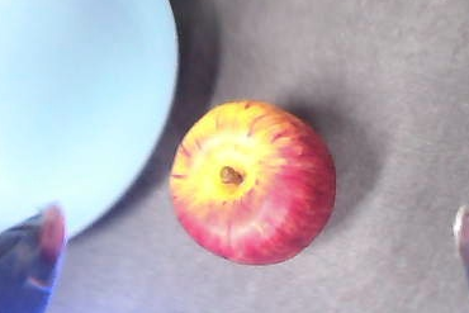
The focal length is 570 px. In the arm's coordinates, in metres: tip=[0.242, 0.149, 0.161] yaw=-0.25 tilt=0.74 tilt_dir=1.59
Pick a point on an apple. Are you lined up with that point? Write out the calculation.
Apple: at (251, 183)
Spot straight below the gripper: (335, 269)
Error right in the image ≈ -0.026 m
Error up in the image ≈ 0.028 m
Image right, in the arm's axes = (cos(yaw), sin(yaw)) = (cos(-0.25), sin(-0.25)) = (0.969, -0.247)
Image up, in the arm's axes = (-sin(yaw), cos(yaw)) = (0.247, 0.969)
Move = error right * image right + error up * image up = -0.026 * (0.969, -0.247) + 0.028 * (0.247, 0.969) = (-0.018, 0.034) m
Target = tip + move = (0.242, 0.149) + (-0.018, 0.034) = (0.224, 0.183) m
Distance to move = sqrt((-0.018)^2 + 0.034^2) = 0.038 m
Lined up (within 0.02 m)? 0.038 >= 0.02, so no
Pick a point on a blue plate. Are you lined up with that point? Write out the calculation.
Blue plate: at (14, 77)
Spot straight below the gripper: (335, 269)
Error right in the image ≈ -0.187 m
Error up in the image ≈ 0.111 m
Image right, in the arm's axes = (cos(yaw), sin(yaw)) = (cos(-0.25), sin(-0.25)) = (0.969, -0.247)
Image up, in the arm's axes = (-sin(yaw), cos(yaw)) = (0.247, 0.969)
Move = error right * image right + error up * image up = -0.187 * (0.969, -0.247) + 0.111 * (0.247, 0.969) = (-0.154, 0.154) m
Target = tip + move = (0.242, 0.149) + (-0.154, 0.154) = (0.088, 0.303) m
Distance to move = sqrt((-0.154)^2 + 0.154^2) = 0.218 m
Lined up (within 0.02 m)? 0.218 >= 0.02, so no
